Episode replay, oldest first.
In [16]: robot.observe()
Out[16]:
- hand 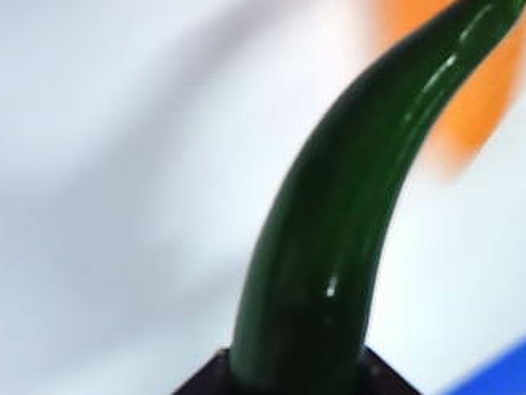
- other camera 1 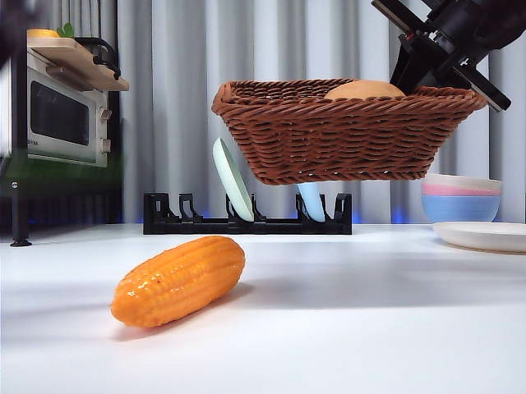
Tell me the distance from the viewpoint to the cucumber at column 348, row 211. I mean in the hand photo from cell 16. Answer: around 10.8cm
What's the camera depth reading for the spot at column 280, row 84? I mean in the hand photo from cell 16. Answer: around 22.1cm
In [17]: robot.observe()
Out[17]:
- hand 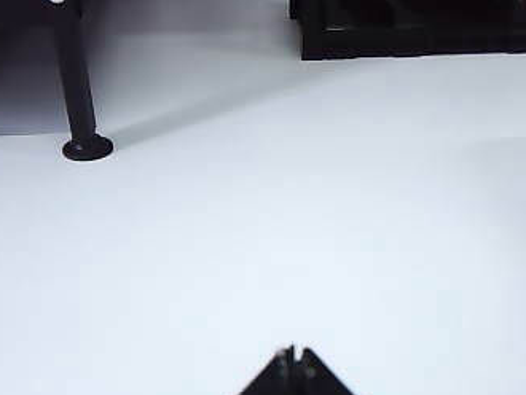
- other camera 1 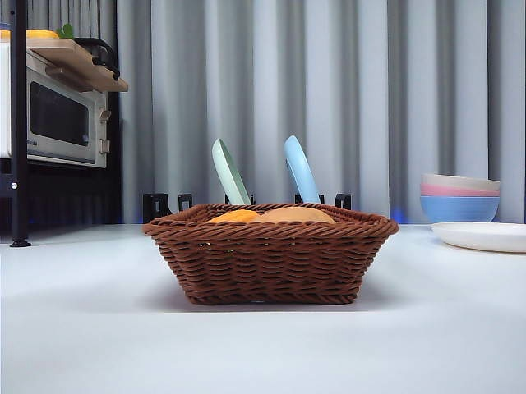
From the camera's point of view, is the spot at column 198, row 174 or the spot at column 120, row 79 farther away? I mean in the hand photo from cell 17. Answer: the spot at column 120, row 79
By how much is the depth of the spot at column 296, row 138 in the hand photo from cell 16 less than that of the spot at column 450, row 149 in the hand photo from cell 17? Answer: 21.2cm
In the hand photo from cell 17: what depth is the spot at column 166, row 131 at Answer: around 46.4cm
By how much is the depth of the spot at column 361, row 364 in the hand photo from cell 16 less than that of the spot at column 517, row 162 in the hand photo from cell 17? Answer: 30.3cm
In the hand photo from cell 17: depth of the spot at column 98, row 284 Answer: around 33.2cm
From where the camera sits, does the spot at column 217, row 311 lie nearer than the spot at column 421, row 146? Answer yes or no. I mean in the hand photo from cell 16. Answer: no
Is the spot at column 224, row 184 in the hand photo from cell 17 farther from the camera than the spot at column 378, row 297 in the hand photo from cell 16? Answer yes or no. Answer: yes
